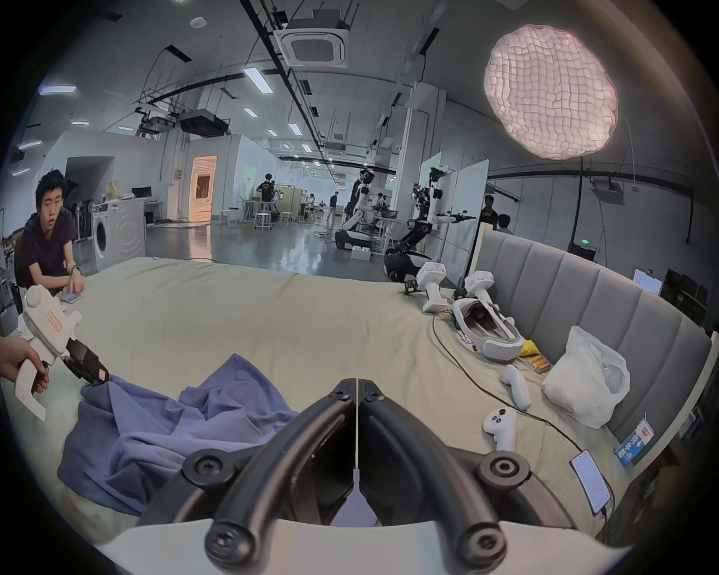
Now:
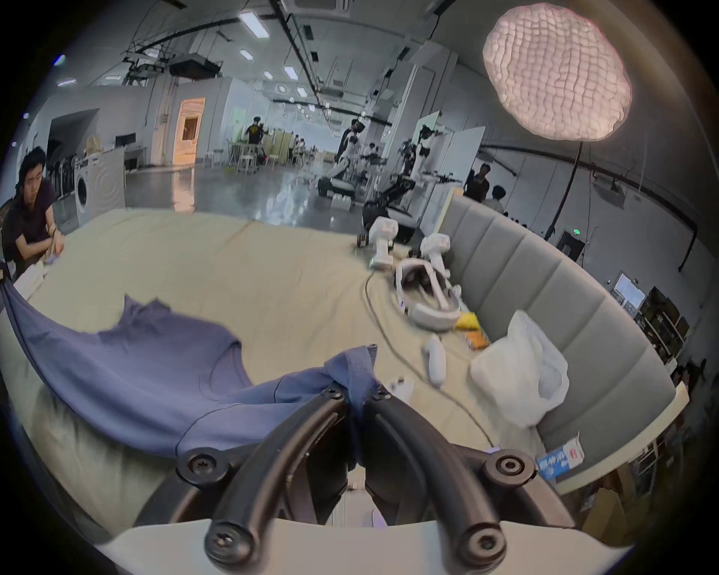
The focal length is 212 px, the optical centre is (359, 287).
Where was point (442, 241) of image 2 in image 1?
[485, 277]
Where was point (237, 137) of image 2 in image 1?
[249, 195]
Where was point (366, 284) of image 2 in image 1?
[432, 327]
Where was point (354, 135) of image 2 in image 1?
[365, 185]
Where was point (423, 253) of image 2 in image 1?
[469, 291]
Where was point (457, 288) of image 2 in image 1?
[510, 319]
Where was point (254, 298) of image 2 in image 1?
[328, 353]
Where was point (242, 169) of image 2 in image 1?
[258, 226]
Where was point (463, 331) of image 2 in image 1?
[526, 358]
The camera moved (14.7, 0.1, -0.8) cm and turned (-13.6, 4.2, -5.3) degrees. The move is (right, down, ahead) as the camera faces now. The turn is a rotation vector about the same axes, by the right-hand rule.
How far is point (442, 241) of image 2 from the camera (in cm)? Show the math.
In image 1: (485, 277)
Lens distortion: too large to triangulate
Depth ≈ 79.5 cm
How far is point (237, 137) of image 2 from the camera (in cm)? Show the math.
In image 1: (249, 195)
Lens distortion: too large to triangulate
Depth ≈ 466.7 cm
